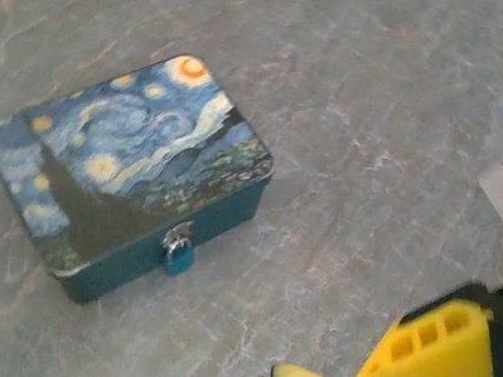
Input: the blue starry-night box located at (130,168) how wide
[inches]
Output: Close to 6.8 inches.
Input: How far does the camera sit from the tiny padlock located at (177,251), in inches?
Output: Close to 14.7 inches.
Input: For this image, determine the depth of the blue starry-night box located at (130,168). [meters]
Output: It's roughly 0.345 meters from the lens.
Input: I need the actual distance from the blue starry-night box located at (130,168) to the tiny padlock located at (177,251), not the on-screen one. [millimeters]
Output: It's about 72 millimeters.
